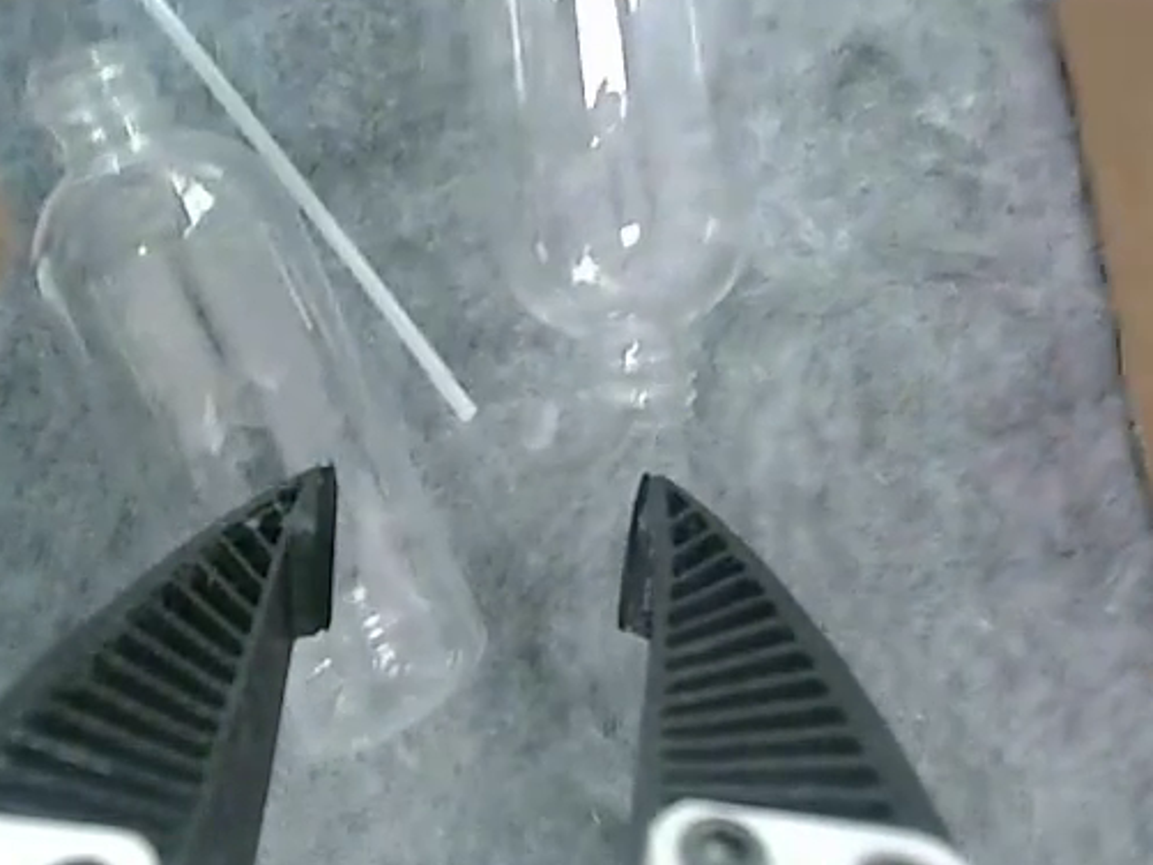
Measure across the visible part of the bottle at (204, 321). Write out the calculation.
Physical size ≈ 13.6 cm
Opposite edges: (70, 58), (409, 722)
Size in the image = √((409 - 70)² + (722 - 58)²) = 746 px
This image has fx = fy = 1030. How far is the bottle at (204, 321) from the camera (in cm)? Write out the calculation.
Depth = focal length · physical size / size in the image = 1030 · 13.6 / 746 = 18.8 cm
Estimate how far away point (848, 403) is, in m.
0.20
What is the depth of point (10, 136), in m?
0.18
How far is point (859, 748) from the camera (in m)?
0.09
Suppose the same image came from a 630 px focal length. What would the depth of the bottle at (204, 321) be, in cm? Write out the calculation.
Depth = focal length · physical size / size in the image = 630 · 13.6 / 746 = 11.5 cm
